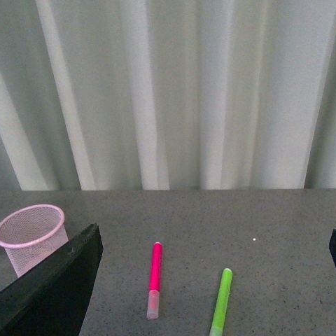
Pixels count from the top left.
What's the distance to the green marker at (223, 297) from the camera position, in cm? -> 37.9
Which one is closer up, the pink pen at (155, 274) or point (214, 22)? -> pink pen at (155, 274)
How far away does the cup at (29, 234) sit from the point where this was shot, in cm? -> 43.7
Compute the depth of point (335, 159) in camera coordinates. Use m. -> 0.592
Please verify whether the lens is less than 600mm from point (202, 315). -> yes
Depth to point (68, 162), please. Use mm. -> 691
